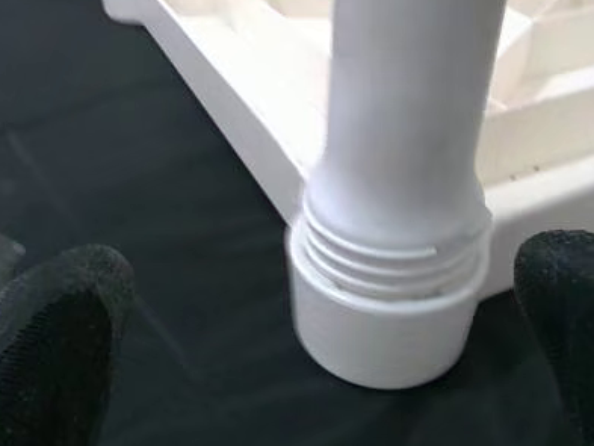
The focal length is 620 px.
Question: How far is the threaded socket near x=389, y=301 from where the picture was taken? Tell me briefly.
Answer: Along the camera's viewing axis, the threaded socket near x=389, y=301 is 16 centimeters out.

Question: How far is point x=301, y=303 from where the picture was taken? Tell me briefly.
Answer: Along the camera's viewing axis, point x=301, y=303 is 18 centimeters out.

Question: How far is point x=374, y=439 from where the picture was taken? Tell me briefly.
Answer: Along the camera's viewing axis, point x=374, y=439 is 17 centimeters out.

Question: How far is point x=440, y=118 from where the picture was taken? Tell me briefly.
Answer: Along the camera's viewing axis, point x=440, y=118 is 13 centimeters out.

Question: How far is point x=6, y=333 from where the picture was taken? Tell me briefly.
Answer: Along the camera's viewing axis, point x=6, y=333 is 7 centimeters out.

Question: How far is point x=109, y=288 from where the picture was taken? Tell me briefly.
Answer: Along the camera's viewing axis, point x=109, y=288 is 9 centimeters out.

